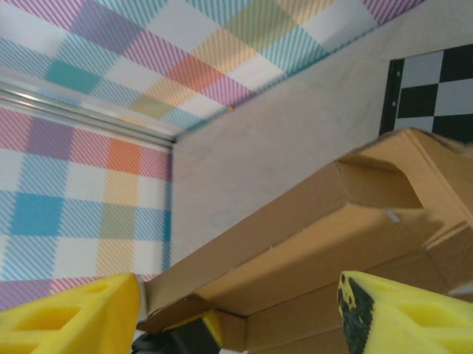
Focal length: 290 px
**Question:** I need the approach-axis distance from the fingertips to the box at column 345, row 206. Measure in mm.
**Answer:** Around 61mm

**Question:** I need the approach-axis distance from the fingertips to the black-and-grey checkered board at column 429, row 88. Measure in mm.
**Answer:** Around 283mm

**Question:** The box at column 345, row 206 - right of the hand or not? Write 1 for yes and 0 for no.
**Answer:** 1

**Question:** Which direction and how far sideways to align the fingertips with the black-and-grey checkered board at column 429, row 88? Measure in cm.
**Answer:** 22.8cm to the right

